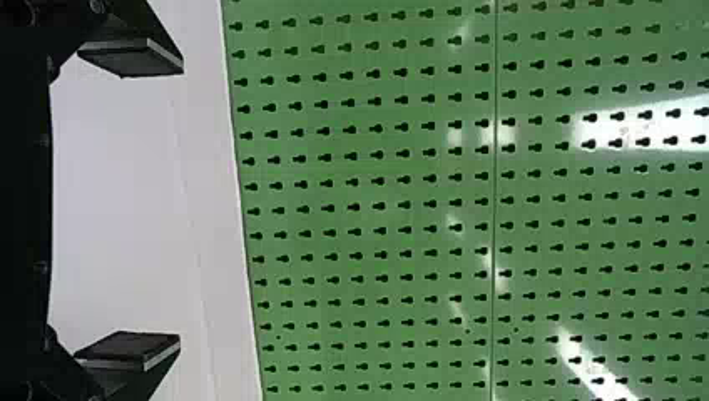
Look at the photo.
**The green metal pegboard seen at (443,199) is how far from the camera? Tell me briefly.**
About 70.6 cm.

